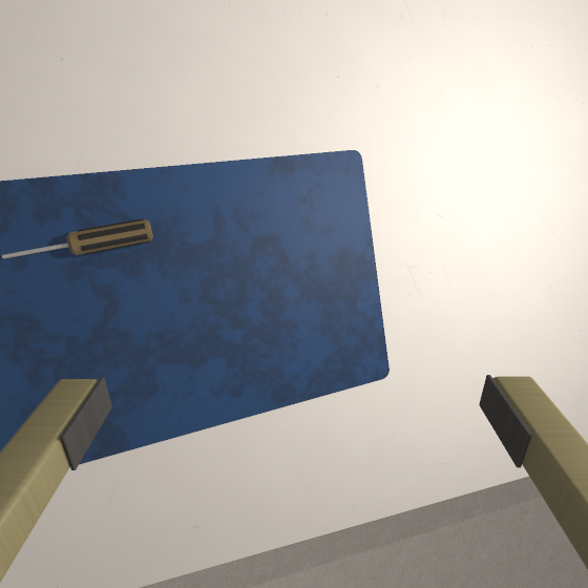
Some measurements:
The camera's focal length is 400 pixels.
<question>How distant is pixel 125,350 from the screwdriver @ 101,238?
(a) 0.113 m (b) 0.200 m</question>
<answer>a</answer>
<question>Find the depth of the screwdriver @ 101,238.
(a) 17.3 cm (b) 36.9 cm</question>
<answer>b</answer>
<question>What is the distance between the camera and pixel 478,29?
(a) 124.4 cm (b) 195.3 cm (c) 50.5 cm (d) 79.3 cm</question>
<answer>c</answer>
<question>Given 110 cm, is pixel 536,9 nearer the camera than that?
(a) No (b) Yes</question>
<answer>b</answer>
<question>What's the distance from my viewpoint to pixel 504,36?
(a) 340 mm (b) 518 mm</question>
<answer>b</answer>
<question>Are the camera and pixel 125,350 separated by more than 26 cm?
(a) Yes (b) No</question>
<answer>a</answer>
